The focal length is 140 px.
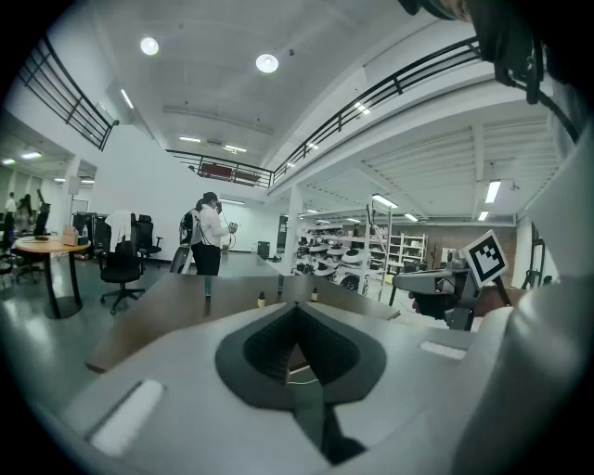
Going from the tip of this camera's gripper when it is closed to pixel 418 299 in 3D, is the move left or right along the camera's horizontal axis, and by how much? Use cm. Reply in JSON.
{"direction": "right", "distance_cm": 21.9}

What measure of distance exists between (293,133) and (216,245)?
5132 millimetres

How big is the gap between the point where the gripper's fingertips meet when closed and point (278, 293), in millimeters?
713

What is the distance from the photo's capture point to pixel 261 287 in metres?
0.826

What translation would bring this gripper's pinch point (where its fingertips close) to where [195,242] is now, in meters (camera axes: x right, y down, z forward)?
(-1.172, 0.033, 1.321)

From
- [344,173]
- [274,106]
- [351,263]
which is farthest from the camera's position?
[274,106]

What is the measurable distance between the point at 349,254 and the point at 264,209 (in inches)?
201.28

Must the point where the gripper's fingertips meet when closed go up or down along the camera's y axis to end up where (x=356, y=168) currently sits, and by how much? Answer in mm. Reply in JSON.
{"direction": "up", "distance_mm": 1232}

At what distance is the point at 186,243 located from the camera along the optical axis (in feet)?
4.821

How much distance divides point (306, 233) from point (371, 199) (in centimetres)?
149.4

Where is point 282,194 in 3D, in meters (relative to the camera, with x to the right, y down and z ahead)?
(-0.421, -1.346, 4.483)

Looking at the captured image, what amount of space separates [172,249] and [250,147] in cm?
685.0

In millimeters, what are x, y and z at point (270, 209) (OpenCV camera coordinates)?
(-1150, -1208, 6357)

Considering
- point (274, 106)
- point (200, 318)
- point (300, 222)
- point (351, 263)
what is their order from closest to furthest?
point (200, 318) < point (351, 263) < point (300, 222) < point (274, 106)

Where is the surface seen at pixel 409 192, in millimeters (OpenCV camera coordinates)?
(3066, -1149, 3065)

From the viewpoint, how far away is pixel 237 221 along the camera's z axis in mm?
5785

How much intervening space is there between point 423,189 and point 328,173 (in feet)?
8.334

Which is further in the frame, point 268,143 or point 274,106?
point 268,143

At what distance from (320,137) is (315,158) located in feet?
3.907

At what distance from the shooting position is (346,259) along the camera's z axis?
181.6 cm

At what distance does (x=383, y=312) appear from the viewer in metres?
0.595

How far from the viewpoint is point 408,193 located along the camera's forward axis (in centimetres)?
315.8

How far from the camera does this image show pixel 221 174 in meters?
4.697

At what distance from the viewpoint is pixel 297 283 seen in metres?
0.987

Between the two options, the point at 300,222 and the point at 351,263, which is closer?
the point at 351,263

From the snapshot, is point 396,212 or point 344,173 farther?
point 396,212

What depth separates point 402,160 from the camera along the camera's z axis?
6.354 ft
